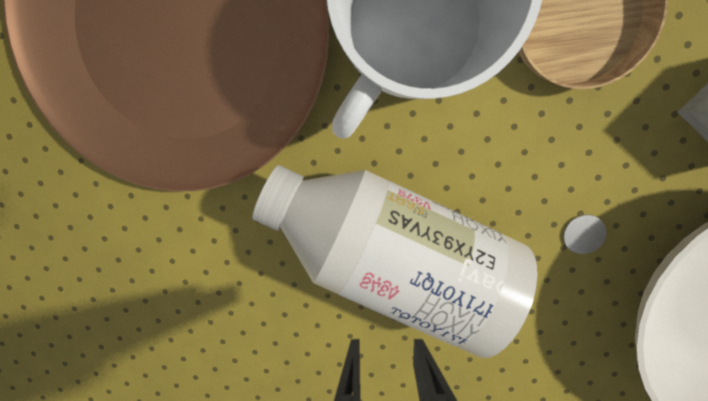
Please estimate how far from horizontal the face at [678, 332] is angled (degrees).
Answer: 1
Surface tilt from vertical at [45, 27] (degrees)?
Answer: 69
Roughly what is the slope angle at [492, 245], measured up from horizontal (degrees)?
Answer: 61
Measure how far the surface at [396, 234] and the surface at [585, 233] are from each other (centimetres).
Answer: 12.4
